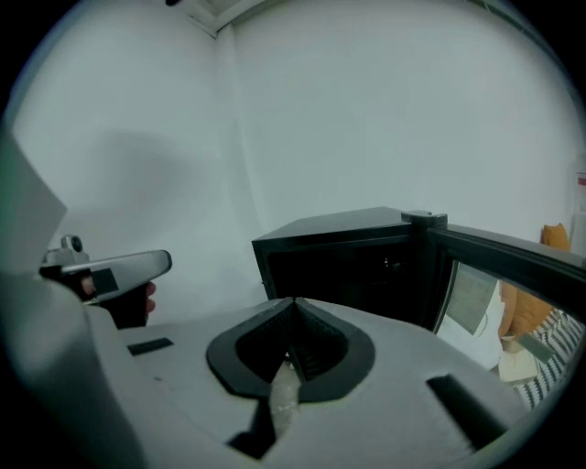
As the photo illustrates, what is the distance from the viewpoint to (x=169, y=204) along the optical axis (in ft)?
1.313

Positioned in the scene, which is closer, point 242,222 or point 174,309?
point 174,309

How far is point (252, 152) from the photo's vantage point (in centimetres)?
60.5

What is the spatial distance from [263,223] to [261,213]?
0.149ft

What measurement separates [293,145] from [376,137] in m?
0.345

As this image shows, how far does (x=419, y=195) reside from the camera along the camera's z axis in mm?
426

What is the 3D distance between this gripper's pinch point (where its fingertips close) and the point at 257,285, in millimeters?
664

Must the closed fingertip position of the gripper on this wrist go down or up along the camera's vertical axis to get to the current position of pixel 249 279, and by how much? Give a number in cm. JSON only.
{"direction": "down", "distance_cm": 20.3}

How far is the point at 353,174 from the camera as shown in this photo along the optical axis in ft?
1.632

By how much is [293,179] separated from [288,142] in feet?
0.567

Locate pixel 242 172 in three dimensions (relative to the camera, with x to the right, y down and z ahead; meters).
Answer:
(-0.260, -0.294, 0.636)

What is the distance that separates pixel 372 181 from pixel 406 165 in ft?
0.528

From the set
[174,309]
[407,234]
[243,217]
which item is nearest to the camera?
[407,234]

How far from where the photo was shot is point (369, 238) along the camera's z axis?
0.761ft

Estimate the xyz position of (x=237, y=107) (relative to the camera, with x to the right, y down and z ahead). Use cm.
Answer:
(-30.7, -67.2, 56.8)

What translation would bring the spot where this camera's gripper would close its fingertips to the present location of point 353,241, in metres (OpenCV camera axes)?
(0.117, -0.035, 0.136)

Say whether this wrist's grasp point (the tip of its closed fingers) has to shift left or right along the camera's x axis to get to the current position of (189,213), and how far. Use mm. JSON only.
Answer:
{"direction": "left", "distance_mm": 407}

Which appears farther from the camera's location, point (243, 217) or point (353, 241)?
point (243, 217)

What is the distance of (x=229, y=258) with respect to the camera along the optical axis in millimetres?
610

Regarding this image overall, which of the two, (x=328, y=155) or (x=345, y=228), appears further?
(x=328, y=155)

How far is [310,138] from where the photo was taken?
51.6 cm

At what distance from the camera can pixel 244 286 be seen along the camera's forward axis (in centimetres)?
65.5

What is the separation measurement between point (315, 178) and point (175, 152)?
59.6 cm

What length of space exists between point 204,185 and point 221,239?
0.255 metres

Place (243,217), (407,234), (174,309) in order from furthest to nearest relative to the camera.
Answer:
(243,217) → (174,309) → (407,234)

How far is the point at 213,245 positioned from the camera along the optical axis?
55.0 centimetres

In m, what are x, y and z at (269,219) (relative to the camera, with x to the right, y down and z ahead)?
(-0.117, -0.058, 0.649)
